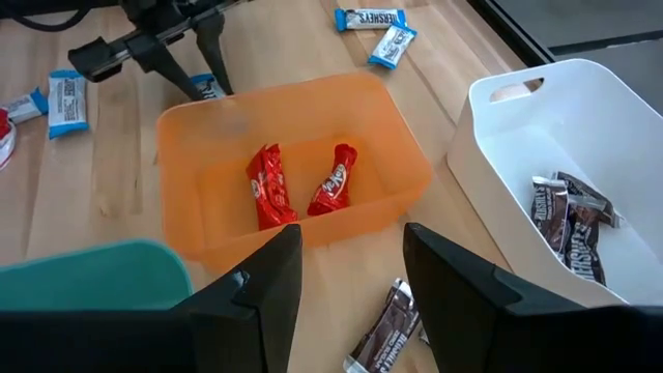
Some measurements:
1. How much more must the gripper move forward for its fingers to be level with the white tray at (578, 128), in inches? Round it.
around 9 inches
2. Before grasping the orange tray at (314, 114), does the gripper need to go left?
yes
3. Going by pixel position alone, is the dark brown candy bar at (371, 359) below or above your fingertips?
below
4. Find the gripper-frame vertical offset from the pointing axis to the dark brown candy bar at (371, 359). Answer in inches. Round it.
down: 5 inches
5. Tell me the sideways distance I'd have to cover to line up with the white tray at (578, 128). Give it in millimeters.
right: 226 millimeters
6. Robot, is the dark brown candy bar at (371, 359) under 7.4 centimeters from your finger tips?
no
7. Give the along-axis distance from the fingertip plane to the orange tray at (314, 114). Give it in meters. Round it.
around 0.22 meters
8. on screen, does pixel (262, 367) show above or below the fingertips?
below
